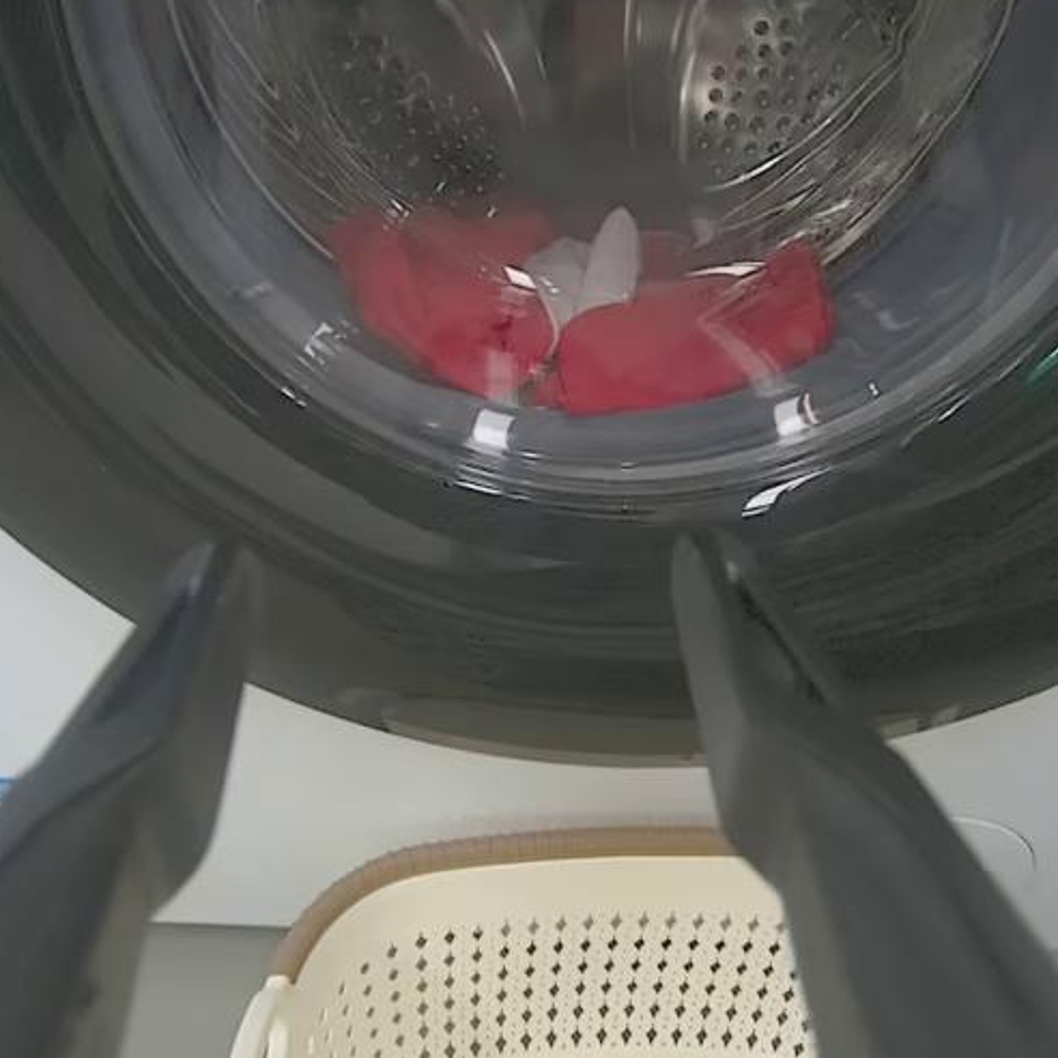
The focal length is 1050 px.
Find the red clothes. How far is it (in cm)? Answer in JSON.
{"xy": [676, 330], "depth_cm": 38.6}
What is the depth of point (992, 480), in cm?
33.4
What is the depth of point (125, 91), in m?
0.312
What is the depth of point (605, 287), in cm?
39.4
